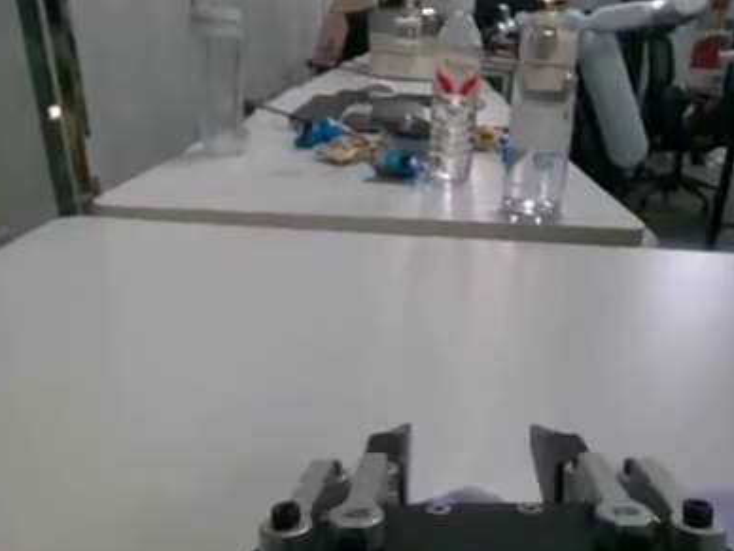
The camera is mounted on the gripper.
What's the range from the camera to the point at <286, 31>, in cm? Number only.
455.5

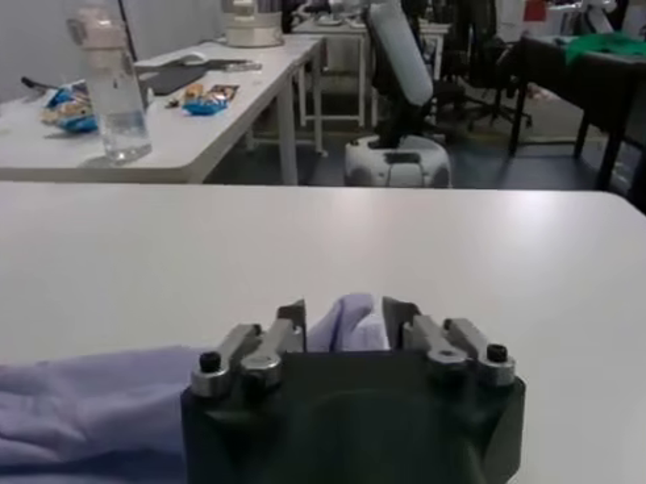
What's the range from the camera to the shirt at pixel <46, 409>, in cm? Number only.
27.4

